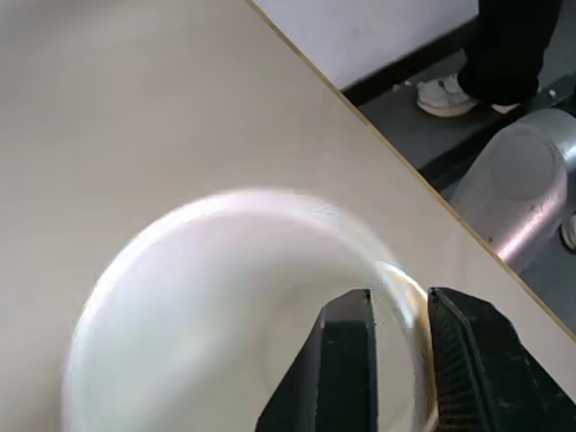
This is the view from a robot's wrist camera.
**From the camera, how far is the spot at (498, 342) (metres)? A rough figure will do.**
Maybe 0.07 metres.

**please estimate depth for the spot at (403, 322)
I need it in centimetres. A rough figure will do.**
Roughly 9 centimetres from the viewpoint.

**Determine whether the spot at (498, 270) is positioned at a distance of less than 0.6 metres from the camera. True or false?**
true

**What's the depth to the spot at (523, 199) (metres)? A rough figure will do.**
The camera is 0.42 metres from the spot at (523, 199).

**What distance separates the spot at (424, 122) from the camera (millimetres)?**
About 1193 millimetres.

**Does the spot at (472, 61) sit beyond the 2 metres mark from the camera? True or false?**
false

